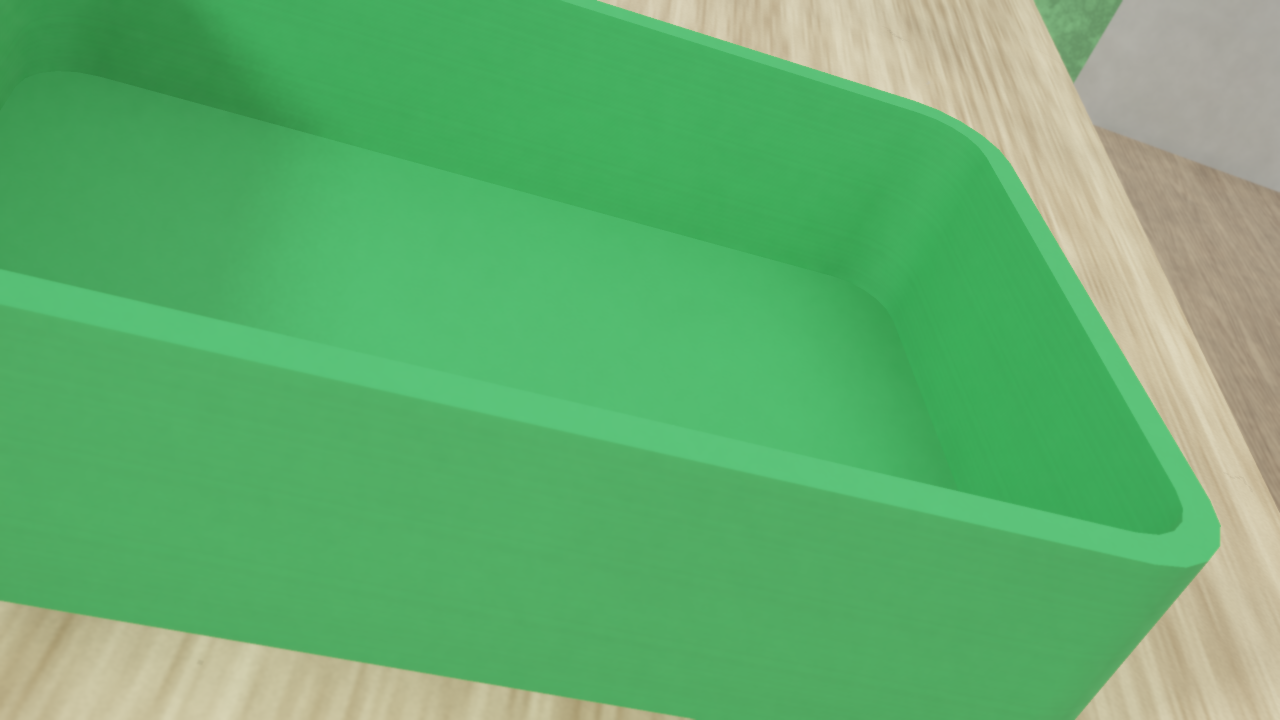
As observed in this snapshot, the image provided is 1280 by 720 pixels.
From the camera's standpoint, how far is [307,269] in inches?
9.08

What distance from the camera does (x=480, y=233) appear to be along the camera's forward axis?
259 millimetres

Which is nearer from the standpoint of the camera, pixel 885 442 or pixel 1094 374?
pixel 1094 374

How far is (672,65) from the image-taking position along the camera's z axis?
0.861 feet

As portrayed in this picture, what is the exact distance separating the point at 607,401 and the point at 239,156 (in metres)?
0.083

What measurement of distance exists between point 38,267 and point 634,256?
0.112m

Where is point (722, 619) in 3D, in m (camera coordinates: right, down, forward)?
(0.011, 0.033, 0.175)

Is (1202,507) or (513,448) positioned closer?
(513,448)

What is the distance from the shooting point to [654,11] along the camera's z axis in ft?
1.281

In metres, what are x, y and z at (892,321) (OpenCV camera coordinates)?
(0.054, -0.008, 0.289)

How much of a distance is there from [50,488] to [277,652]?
0.116 feet

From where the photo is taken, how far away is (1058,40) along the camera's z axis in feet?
4.558

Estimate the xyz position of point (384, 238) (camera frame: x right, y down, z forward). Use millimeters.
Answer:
(-46, -22, 246)

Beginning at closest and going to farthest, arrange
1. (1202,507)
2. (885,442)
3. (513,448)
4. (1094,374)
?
(513,448) → (1202,507) → (1094,374) → (885,442)

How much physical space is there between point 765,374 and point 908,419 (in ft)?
0.097

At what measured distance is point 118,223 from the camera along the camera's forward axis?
222 millimetres

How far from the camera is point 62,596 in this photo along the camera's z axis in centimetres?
16.3

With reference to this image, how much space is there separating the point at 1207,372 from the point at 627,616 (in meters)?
0.214

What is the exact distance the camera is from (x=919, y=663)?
0.183 meters

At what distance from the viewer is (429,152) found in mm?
270

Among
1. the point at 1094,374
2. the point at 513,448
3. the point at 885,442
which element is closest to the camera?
the point at 513,448

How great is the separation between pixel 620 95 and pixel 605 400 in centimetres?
6.8
